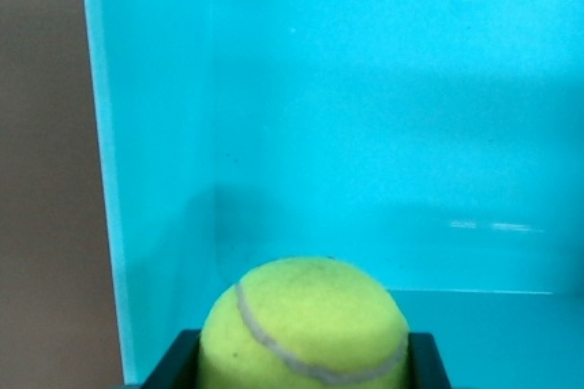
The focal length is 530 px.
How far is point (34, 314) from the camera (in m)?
0.281
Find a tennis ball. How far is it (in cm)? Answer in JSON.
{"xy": [303, 354], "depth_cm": 12.6}
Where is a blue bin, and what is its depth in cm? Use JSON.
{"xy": [464, 67], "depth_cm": 24.8}
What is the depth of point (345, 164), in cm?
26.3
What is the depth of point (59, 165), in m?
0.252
